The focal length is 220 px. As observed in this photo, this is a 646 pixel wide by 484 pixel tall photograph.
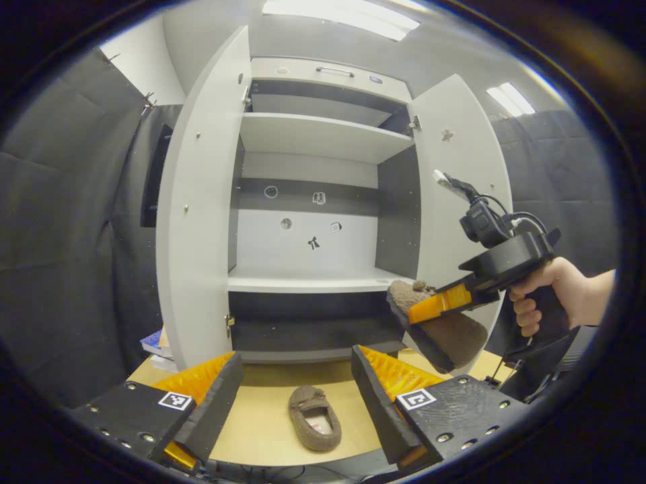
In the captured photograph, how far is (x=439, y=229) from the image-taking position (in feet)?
1.512

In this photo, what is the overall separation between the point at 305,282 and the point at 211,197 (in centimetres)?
30.2

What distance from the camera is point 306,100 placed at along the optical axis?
0.556 meters

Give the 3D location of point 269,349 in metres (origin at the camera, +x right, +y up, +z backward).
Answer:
(-0.128, -0.315, -0.478)

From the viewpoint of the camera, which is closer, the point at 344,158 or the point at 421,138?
the point at 421,138

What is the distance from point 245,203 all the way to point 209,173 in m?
0.384

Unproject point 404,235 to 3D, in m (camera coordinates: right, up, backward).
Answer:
(0.242, 0.021, -0.601)

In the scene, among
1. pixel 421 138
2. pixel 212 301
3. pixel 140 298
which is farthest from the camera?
pixel 140 298

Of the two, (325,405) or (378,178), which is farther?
(378,178)

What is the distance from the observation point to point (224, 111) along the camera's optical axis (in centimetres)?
26.7

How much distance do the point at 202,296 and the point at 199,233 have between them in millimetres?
103

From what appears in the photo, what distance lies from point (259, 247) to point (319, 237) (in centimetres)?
20.3

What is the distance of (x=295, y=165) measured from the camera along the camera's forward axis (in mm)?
671

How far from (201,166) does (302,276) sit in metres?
0.413

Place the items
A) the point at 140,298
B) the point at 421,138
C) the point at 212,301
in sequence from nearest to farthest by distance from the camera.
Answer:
the point at 212,301, the point at 421,138, the point at 140,298

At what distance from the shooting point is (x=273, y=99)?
0.539 metres

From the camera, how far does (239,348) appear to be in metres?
0.459

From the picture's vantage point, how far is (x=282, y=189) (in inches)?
26.14

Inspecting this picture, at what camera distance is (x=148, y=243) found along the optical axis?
72.5cm

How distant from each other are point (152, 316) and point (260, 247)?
69.5 centimetres

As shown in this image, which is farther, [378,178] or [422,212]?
[378,178]

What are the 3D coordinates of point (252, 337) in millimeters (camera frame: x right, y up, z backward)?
(-190, -310, -529)

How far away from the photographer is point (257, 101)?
54.2 cm
